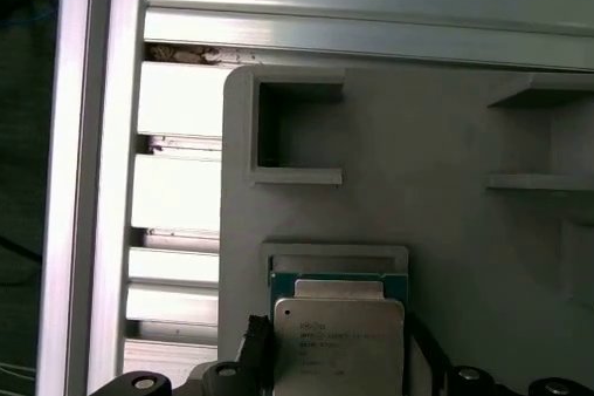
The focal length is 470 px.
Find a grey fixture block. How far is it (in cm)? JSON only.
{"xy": [574, 149], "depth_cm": 16.9}
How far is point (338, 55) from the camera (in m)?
0.197
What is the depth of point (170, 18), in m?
0.198
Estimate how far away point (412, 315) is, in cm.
15.7
